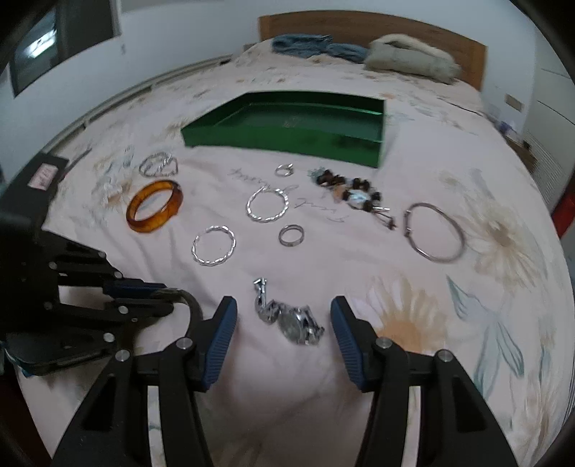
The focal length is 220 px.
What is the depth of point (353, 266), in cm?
15.0
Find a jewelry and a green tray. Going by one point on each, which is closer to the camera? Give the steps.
Jewelry: pixel (212, 227), depth ~ 18.6 cm
Green tray: pixel (330, 125), depth ~ 31.1 cm
Depths: 18.6 < 31.1
Answer: jewelry
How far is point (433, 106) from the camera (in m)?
0.474
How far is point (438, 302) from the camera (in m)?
0.123
